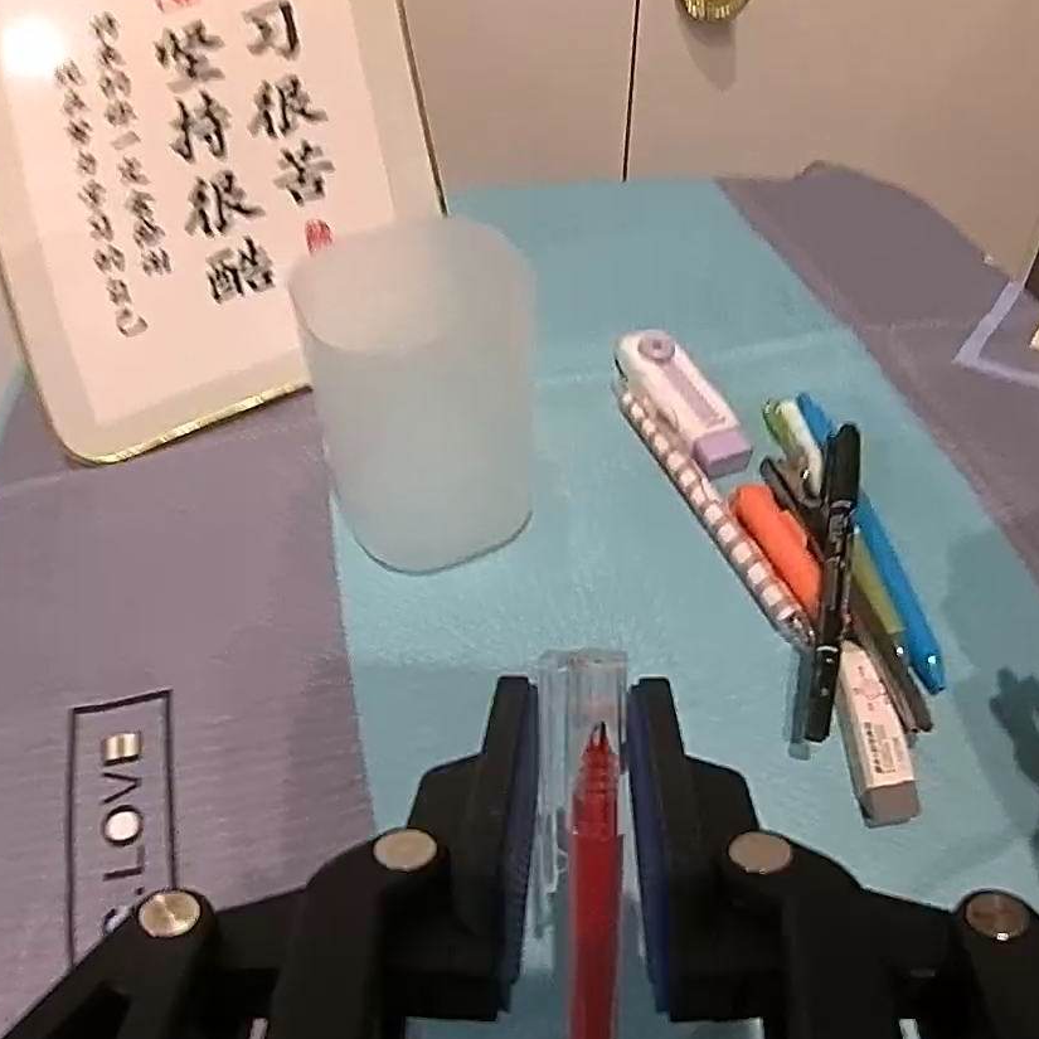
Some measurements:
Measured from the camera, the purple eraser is 29.1 cm away.
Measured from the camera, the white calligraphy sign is 24.2 cm away.
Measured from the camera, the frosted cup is 20.1 cm away.
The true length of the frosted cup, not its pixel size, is 11.2 cm.
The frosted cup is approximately 6.4 cm in width.
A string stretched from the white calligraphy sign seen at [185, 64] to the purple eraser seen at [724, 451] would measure 27.0 cm.
